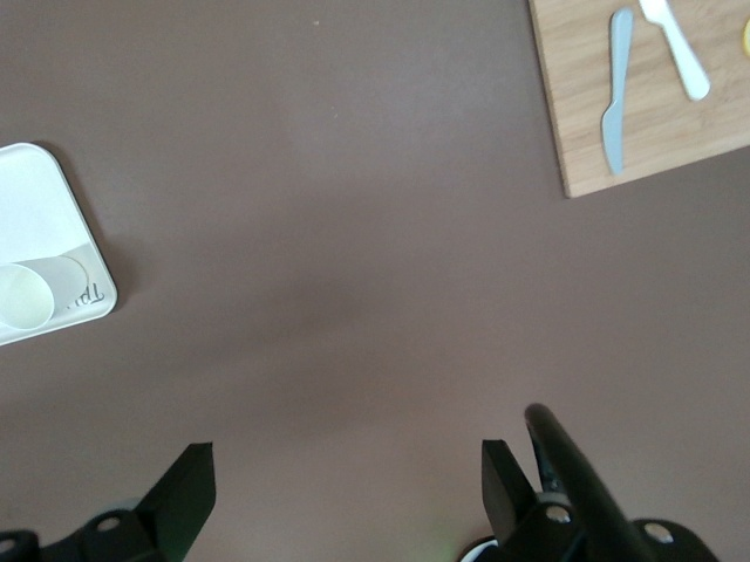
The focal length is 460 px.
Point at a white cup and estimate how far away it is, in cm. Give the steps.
Location: (29, 309)
Endpoints: (43, 259), (43, 324)
Size in the image = 324 − 259 = 65 px
Actual size ≈ 7.5 cm
Depth = focal length × actual size ÷ size in the image = 460 × 7.5 ÷ 65 = 53.1 cm
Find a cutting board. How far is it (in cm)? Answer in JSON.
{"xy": [673, 131], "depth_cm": 52.0}
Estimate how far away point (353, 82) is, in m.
0.510
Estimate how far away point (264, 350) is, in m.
0.599
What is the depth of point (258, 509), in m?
0.670
